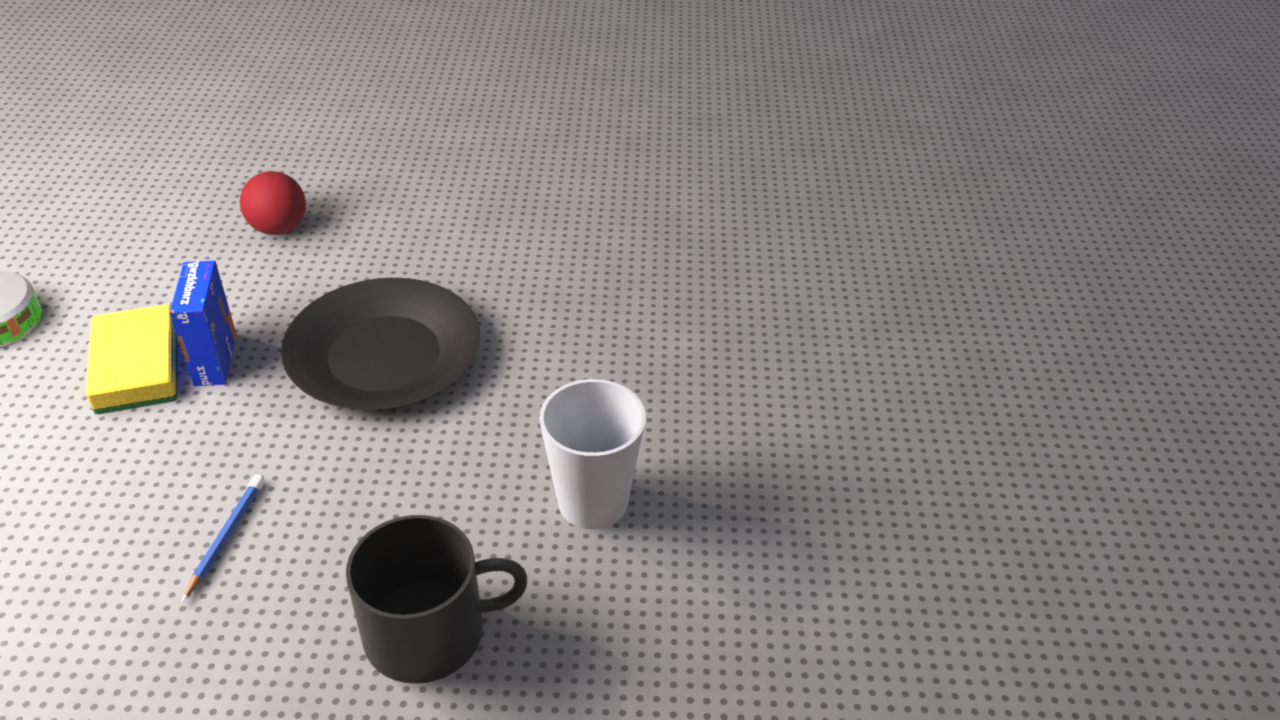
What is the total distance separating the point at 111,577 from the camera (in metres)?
0.916

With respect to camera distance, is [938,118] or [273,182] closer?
[273,182]

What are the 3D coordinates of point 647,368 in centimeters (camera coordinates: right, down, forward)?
(0.7, 0.8, 110.3)

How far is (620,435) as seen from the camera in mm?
961

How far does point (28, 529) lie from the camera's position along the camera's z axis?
948 mm

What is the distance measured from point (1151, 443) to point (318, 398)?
0.747 meters

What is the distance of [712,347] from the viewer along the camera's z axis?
1127 millimetres

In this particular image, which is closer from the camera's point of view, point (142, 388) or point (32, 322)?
point (142, 388)

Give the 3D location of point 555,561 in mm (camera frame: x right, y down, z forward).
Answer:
(-68, 162, 937)

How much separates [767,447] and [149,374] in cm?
55.5

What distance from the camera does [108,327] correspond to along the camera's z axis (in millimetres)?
1086

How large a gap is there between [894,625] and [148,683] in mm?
558

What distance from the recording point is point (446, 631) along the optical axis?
824 mm

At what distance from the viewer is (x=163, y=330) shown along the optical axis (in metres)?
1.085

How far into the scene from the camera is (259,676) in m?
0.856

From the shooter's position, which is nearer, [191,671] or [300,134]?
[191,671]

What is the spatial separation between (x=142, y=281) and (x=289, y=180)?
0.585 ft
